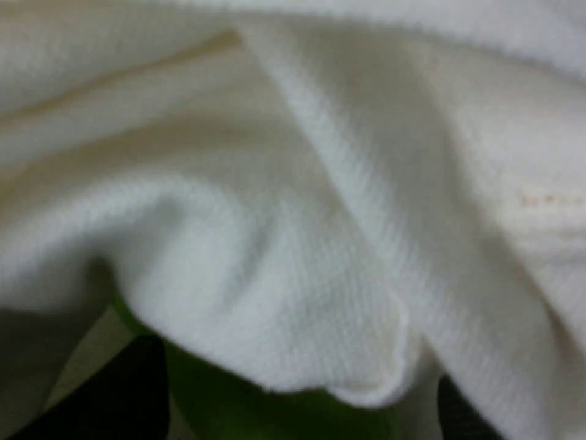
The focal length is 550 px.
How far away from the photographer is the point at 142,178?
87 mm

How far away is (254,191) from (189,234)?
0.013m

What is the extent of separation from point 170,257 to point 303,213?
24 mm

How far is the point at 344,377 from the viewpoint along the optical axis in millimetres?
89

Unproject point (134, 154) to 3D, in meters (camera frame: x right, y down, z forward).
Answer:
(-0.026, -0.011, 0.090)

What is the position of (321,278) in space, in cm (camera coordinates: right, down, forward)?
(0.4, 0.9, 8.7)

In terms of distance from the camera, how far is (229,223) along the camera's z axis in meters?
0.087

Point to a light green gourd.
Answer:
[237, 415]

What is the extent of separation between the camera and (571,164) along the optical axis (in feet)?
0.299

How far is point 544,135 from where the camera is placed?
3.61 inches

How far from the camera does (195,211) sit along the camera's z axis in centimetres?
8.8

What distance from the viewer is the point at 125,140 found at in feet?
0.299

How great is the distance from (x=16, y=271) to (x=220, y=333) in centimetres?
3.4

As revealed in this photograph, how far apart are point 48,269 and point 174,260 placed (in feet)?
0.066

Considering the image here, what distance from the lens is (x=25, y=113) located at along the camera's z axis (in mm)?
85
